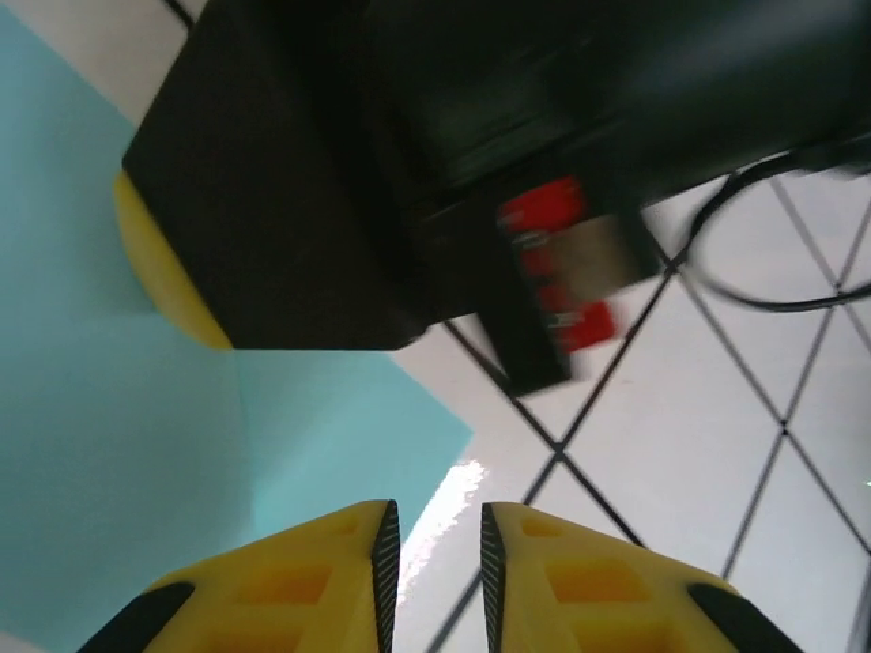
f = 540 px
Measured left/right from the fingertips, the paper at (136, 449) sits 6.8 cm to the left.
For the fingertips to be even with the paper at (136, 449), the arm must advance 2.6 cm.
